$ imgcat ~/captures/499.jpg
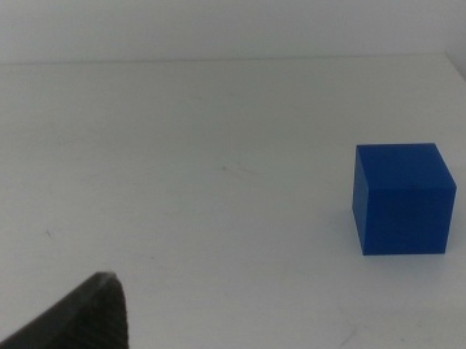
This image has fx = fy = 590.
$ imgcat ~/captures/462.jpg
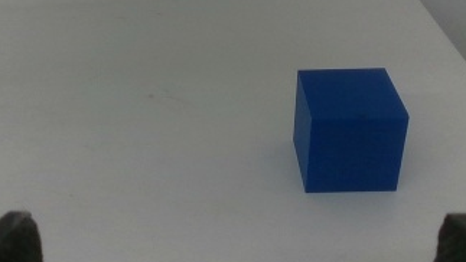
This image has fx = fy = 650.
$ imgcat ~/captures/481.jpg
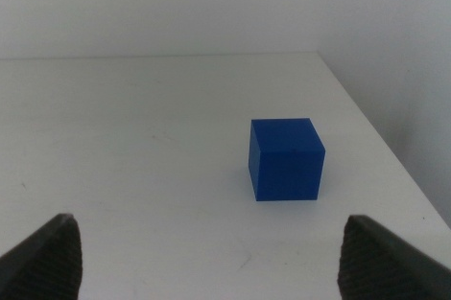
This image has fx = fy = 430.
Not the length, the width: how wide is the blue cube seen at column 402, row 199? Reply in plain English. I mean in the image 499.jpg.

The blue cube seen at column 402, row 199 is roughly 2.5 inches across.

